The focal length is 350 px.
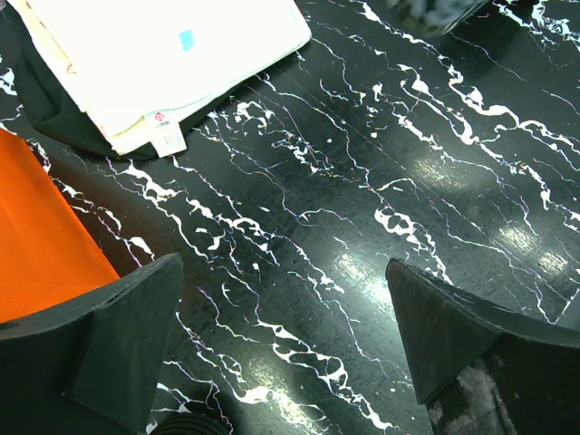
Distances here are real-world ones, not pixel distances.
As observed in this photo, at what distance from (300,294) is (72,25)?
36.8cm

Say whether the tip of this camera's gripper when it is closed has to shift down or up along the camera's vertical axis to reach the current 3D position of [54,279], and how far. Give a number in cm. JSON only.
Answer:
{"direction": "down", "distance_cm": 2.4}

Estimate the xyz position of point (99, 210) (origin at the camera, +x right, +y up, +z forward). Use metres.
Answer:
(-0.204, 0.011, 0.373)

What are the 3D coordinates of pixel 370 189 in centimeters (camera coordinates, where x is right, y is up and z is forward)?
(8.3, 3.3, 37.2)

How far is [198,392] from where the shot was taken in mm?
335

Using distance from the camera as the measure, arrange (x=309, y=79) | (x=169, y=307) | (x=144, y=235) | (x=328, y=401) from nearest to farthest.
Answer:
(x=169, y=307)
(x=328, y=401)
(x=144, y=235)
(x=309, y=79)

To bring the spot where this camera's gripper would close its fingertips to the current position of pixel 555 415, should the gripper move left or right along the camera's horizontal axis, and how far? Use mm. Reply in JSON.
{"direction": "right", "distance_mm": 48}

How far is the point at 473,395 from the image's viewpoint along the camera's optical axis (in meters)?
0.08

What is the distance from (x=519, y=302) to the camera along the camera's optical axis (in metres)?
0.35

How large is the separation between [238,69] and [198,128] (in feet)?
0.25

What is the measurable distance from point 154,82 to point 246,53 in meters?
0.10

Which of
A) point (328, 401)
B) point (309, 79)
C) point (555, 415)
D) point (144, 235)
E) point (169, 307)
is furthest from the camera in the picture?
point (309, 79)

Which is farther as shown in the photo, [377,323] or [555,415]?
[377,323]

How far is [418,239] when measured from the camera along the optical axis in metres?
0.36

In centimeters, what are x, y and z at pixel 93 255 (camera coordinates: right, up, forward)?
(-19.2, -3.3, 34.1)

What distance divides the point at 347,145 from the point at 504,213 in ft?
0.58

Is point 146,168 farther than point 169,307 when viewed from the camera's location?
Yes

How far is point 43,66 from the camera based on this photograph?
382 mm

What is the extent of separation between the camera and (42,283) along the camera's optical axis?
0.24 metres

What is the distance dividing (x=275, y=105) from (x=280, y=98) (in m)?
0.01

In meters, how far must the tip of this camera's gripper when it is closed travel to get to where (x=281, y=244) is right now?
0.21

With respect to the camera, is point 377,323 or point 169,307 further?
point 377,323

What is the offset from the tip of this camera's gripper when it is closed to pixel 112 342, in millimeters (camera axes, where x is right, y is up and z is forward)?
(-44, -12, -59)

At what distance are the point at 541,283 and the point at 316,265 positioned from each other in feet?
0.74

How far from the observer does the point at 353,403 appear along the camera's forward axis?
33.0cm

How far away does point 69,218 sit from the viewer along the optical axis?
349 millimetres

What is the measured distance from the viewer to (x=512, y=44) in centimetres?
40.3
